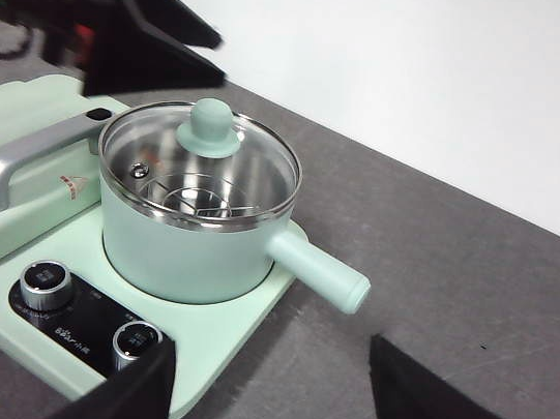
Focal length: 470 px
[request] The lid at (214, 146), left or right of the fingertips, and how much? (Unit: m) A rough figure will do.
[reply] left 0.04m
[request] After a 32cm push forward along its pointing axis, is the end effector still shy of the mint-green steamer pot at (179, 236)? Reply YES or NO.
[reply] NO
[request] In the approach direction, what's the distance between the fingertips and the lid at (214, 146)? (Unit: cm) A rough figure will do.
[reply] 24cm
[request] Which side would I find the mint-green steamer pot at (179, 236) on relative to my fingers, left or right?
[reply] left
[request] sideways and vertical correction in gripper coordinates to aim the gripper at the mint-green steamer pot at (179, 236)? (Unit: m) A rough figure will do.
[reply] left 0.06m, down 0.04m
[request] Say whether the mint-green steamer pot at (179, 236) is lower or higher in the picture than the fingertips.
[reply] higher
